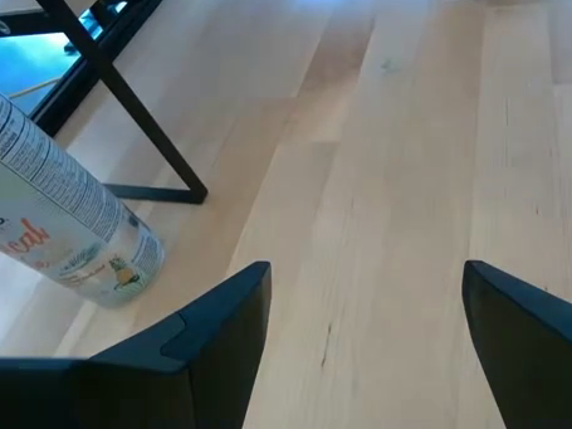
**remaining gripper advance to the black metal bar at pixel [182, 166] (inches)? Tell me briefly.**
I'd say 6 in.

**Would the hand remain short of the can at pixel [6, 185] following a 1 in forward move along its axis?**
Yes

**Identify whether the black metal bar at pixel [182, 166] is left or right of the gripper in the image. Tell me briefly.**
Going by the photo, left.

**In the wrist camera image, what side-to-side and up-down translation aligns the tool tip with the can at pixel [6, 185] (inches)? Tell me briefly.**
Roughly 6 in left and 0 in up.

